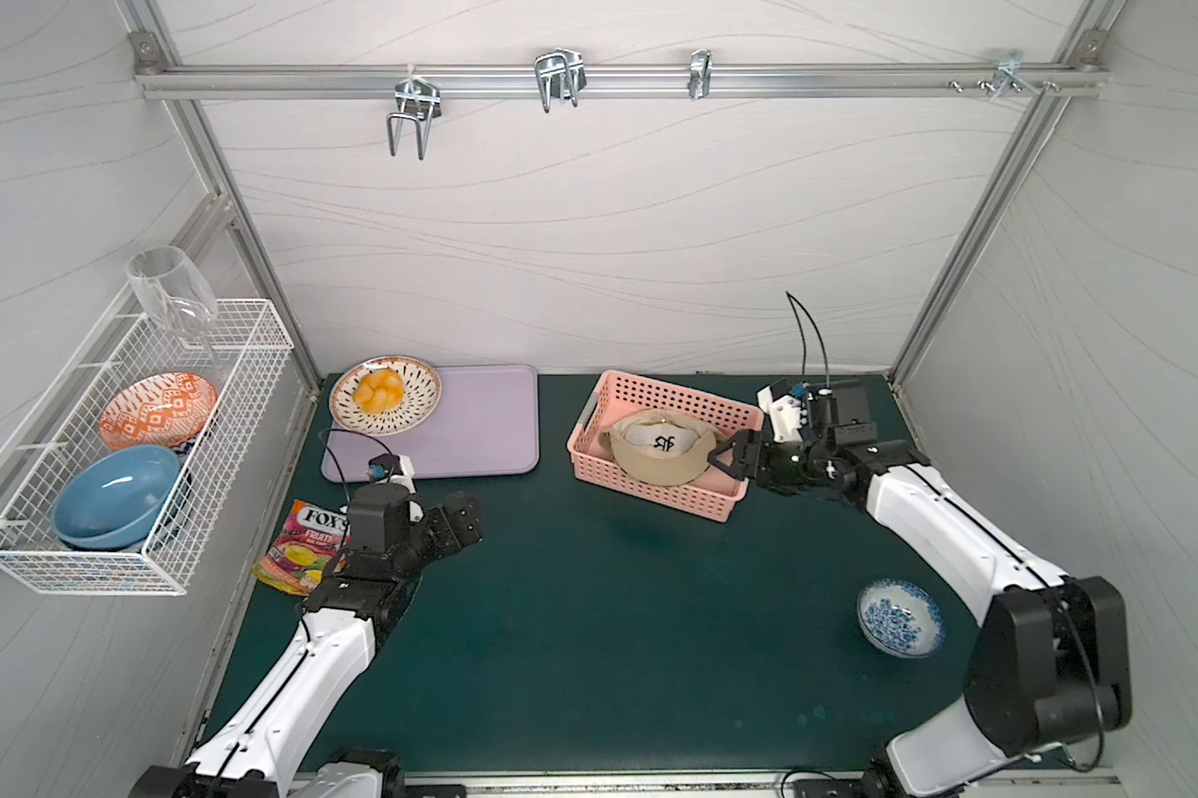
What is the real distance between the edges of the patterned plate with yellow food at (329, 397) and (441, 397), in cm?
20.6
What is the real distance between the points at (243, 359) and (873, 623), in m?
0.910
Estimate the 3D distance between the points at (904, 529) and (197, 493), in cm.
69.6
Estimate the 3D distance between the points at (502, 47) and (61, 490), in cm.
71.7
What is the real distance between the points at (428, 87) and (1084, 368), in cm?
93.6
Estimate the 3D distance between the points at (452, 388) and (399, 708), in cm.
58.6
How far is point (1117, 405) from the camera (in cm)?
77.5
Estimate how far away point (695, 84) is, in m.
0.794
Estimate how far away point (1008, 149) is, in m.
0.921
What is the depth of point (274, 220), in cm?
99.3
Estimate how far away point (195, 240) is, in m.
0.858
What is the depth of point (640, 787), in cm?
78.4
